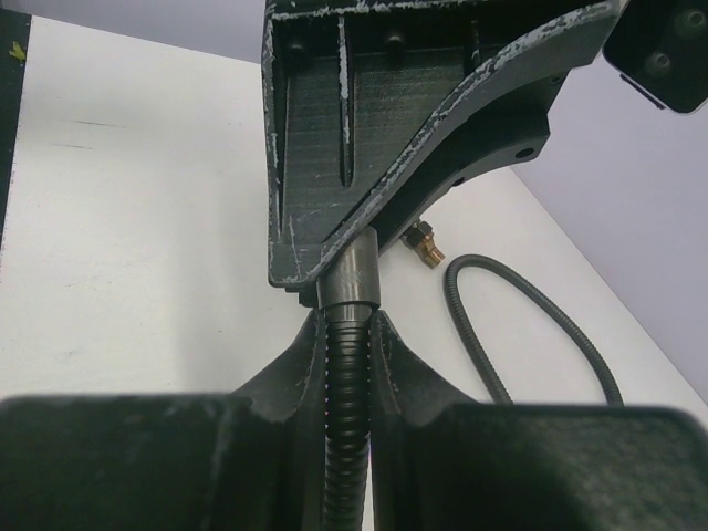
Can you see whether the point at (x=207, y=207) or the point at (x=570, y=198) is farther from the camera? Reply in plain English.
Out of the point at (x=207, y=207) and the point at (x=570, y=198), the one further from the camera is the point at (x=570, y=198).
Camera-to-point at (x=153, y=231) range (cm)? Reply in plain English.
In camera coordinates, the point at (x=153, y=231) has a depth of 37.2 cm.
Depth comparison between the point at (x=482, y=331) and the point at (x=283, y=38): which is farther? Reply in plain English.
Seen from the camera, of the point at (x=482, y=331) and the point at (x=283, y=38) the further one is the point at (x=482, y=331).
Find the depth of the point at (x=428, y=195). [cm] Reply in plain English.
The point at (x=428, y=195) appears at a camera distance of 16.6 cm.
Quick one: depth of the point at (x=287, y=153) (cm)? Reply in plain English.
From where the picture was taken, the point at (x=287, y=153) is about 13.2 cm away.
